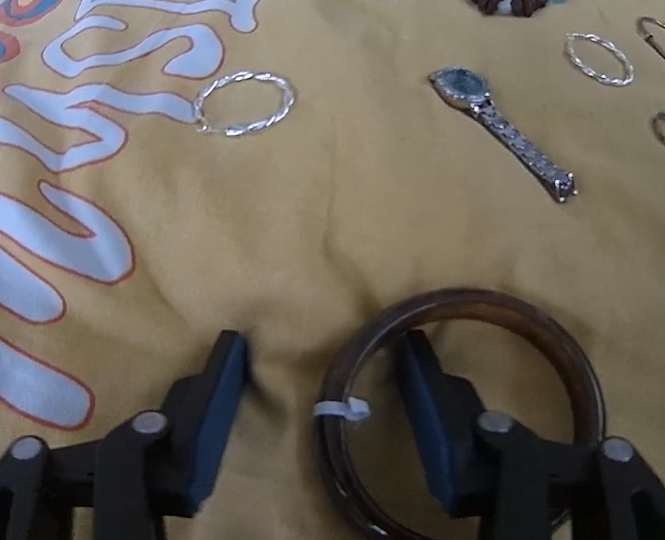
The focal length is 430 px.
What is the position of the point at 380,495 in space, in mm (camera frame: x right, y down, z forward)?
(12, 55, 94)

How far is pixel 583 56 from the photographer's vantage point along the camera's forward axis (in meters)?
0.17

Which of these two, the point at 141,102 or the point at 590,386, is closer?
the point at 590,386

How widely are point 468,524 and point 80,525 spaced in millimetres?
98

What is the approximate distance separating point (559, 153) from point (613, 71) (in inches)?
3.31

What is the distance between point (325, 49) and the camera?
164mm

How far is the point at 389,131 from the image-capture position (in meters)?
0.14

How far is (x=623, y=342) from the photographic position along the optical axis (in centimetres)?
10.6

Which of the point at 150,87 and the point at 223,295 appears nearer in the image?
the point at 223,295

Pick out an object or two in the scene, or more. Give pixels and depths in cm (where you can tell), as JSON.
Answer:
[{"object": "dark brown bangle", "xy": [461, 422]}, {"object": "bedspread", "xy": [259, 248], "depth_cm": 11.9}, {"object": "watch", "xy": [504, 127], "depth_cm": 14.5}]

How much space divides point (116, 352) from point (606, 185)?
0.558ft

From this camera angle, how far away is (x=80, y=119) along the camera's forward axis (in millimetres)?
143

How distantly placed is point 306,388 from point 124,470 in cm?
4.8

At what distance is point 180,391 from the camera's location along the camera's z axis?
90 mm

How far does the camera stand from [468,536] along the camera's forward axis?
0.287ft

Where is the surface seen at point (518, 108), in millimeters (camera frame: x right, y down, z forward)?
(75, -63, 150)

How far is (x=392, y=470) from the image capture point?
0.10 m

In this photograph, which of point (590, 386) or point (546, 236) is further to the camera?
point (546, 236)
